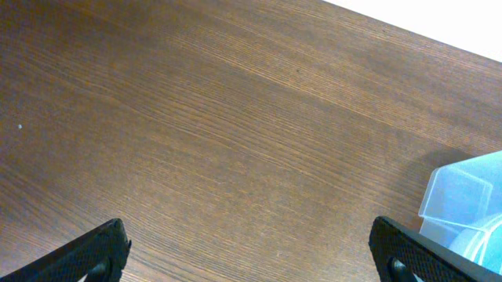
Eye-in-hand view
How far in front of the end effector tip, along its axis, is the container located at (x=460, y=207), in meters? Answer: 0.169 m
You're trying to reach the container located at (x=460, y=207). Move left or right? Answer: right
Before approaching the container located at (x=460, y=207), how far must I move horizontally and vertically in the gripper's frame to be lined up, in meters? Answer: right 0.253 m, then down 0.135 m
